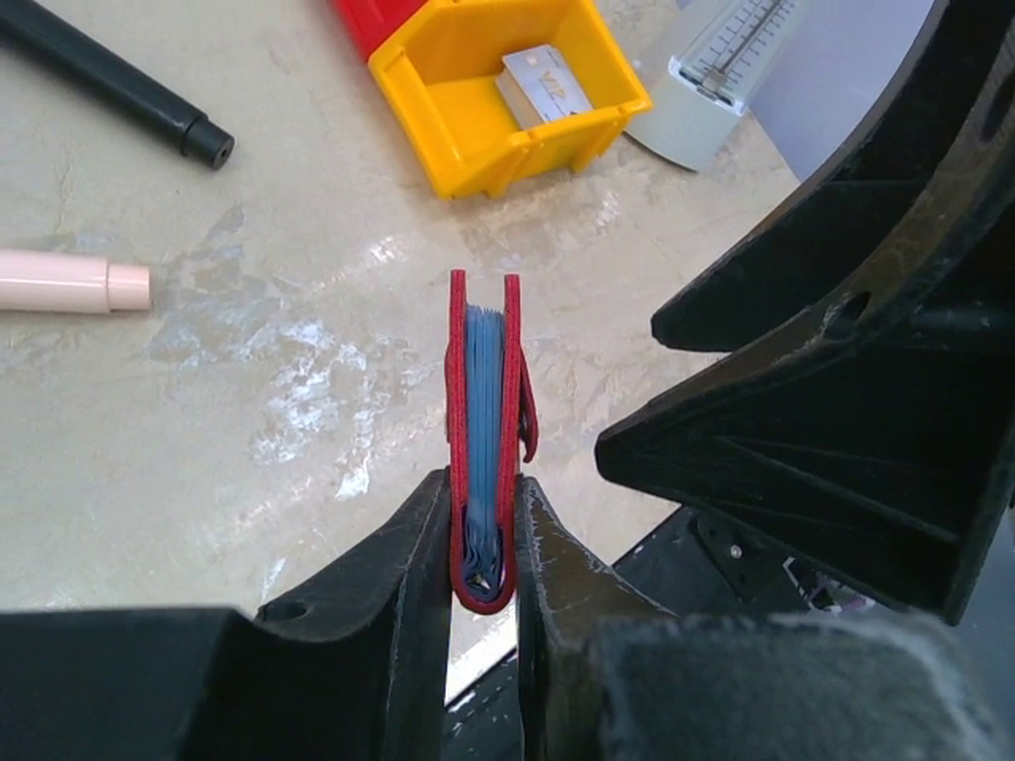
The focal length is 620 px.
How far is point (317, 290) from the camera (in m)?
0.408
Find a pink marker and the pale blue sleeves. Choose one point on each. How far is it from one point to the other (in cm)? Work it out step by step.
Pink marker: at (72, 282), depth ~ 32.6 cm
Pale blue sleeves: at (484, 381), depth ~ 13.8 cm
Gap across the image ~ 23.7 cm
Depth gap = 32.6 - 13.8 = 18.8 cm
Distance = sqrt(gap across the image**2 + depth gap**2) = sqrt(23.7**2 + 18.8**2) = 30.3 cm
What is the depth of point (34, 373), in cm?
33.1
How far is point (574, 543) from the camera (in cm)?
9.9
